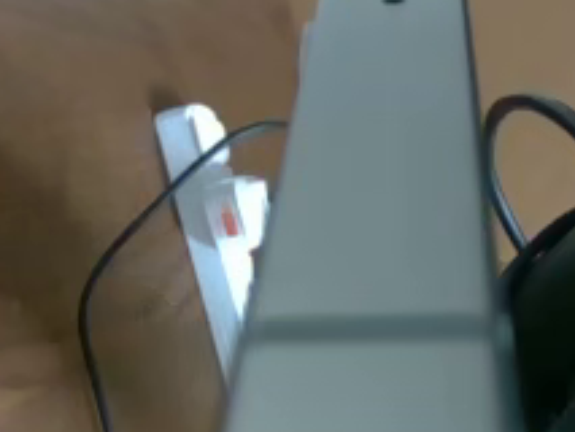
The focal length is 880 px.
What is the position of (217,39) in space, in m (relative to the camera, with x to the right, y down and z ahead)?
(-0.057, -0.153, 0.803)

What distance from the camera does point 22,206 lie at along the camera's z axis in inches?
18.56

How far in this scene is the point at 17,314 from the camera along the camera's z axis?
444 mm

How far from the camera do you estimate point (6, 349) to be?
43.1cm

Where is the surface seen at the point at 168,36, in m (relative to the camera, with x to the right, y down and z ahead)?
(-0.085, -0.134, 0.701)

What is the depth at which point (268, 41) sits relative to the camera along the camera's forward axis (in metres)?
0.94

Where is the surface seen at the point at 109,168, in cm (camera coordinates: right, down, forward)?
(-10.5, -2.7, 56.4)

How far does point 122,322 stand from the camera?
1.741 ft

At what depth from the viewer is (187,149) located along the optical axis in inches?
24.96

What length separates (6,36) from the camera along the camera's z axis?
0.50 meters

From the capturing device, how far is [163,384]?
55.6cm

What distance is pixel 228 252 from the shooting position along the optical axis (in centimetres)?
63.2
